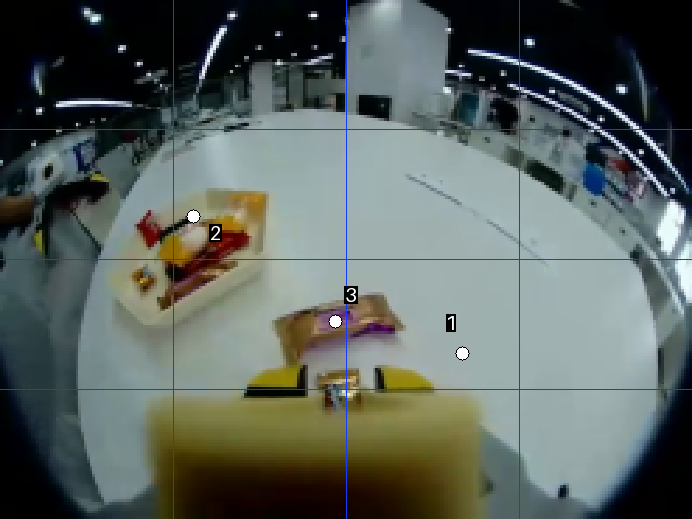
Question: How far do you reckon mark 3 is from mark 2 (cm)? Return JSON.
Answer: {"estimate_cm": 25.7}

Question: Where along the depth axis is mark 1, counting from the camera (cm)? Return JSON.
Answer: {"estimate_cm": 14.5}

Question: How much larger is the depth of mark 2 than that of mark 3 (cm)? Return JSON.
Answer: {"estimate_cm": 11.5}

